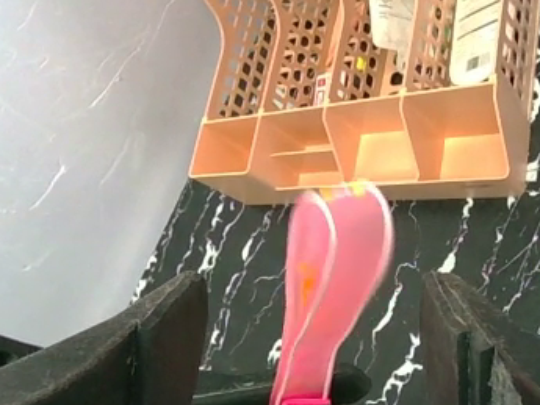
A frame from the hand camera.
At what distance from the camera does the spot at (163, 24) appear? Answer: The depth is 0.754 m.
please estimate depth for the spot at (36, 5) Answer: The spot at (36, 5) sits about 0.659 m away.
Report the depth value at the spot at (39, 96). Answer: The spot at (39, 96) sits about 0.686 m away.
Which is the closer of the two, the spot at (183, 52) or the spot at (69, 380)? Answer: The spot at (69, 380) is the nearer one.
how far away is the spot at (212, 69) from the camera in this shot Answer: It's 0.818 m away.
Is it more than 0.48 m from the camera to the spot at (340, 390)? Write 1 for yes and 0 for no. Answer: 0
